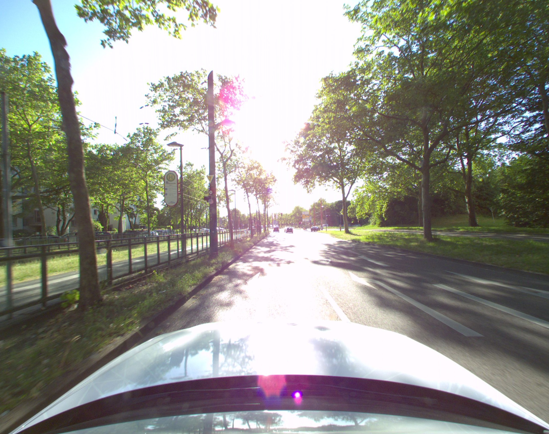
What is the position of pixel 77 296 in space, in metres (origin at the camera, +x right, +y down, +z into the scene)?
(-3.19, 1.26, 3.93)

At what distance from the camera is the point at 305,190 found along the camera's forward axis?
40.6 metres

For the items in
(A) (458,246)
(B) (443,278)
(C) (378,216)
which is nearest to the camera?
(B) (443,278)

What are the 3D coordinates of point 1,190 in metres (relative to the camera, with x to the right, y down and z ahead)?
(-3.61, -0.34, 3.26)

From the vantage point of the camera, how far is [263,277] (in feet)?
24.3

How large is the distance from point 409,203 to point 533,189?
74.6 ft

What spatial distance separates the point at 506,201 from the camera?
69.9 feet

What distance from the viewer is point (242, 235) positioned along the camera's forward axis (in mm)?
24179

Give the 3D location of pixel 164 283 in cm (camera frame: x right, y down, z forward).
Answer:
(-252, 151, 557)

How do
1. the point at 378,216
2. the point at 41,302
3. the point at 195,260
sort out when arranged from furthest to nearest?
the point at 378,216 > the point at 195,260 > the point at 41,302

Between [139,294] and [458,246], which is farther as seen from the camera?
[458,246]

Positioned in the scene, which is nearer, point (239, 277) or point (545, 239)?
point (239, 277)

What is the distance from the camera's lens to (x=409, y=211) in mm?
40162

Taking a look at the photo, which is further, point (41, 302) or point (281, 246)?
point (281, 246)

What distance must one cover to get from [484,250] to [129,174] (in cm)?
3299

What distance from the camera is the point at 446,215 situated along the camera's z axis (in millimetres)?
39390

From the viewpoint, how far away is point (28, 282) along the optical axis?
220 inches

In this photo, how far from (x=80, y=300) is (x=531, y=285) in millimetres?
9620

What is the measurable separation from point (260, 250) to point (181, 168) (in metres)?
7.93

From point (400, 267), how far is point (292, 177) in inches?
1135

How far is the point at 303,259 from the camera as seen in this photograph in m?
11.2

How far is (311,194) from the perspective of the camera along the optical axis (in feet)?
134

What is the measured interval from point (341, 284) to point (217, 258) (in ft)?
18.9
